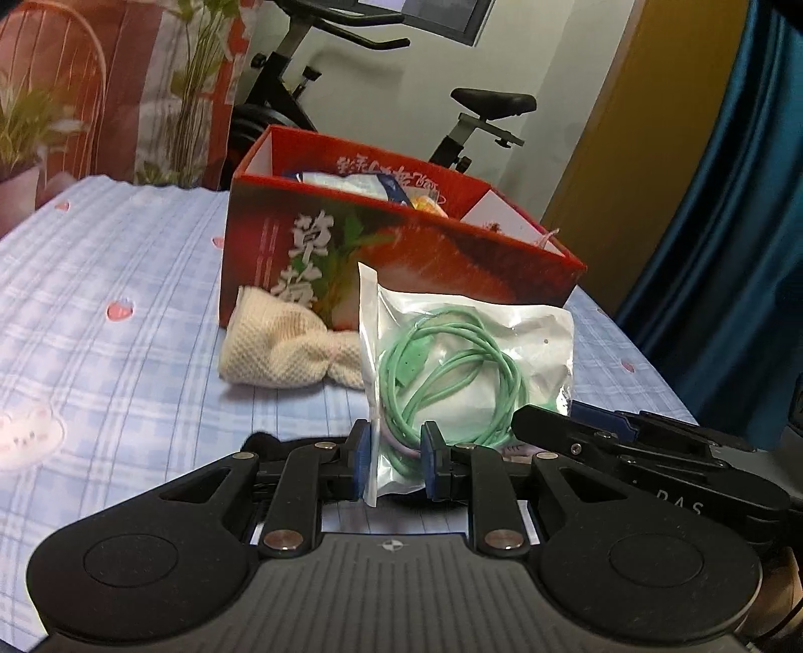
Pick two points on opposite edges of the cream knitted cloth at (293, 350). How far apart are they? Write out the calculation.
True span ≈ 5.8 cm
Endpoints: (289, 387), (299, 305)
Apparent span = √((299 - 289)² + (387 - 305)²) = 83 px
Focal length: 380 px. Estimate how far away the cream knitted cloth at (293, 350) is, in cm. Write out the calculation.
Distance from the camera = focal length × true span / apparent span = 380 × 5.8 / 83 = 26.6 cm
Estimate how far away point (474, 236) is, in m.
0.269
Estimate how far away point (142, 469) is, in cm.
17.0
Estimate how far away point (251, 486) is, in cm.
8.1
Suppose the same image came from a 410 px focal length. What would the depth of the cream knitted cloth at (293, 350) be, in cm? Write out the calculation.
Distance from the camera = focal length × true span / apparent span = 410 × 5.8 / 83 = 28.7 cm
